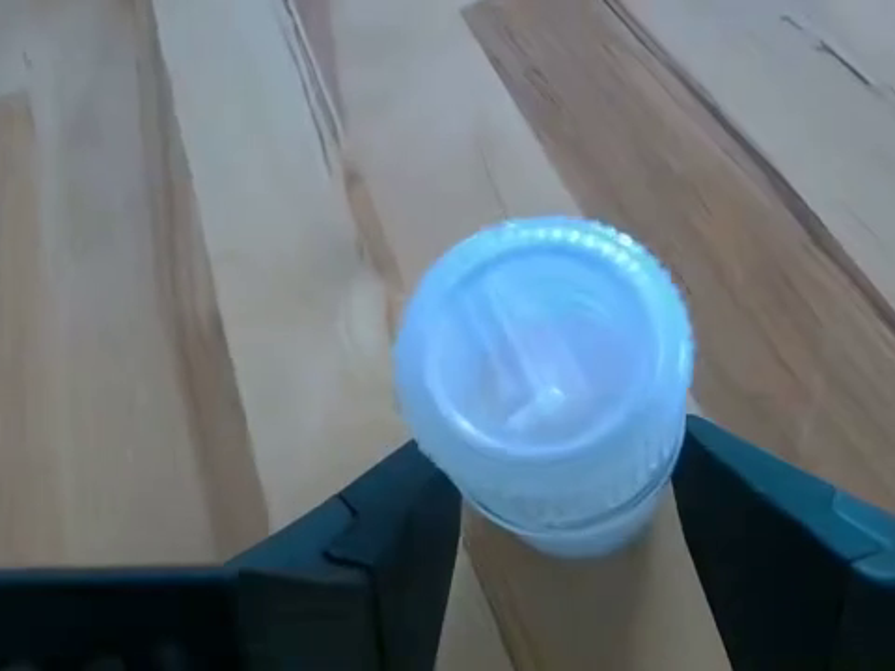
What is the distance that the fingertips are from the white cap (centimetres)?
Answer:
4.2
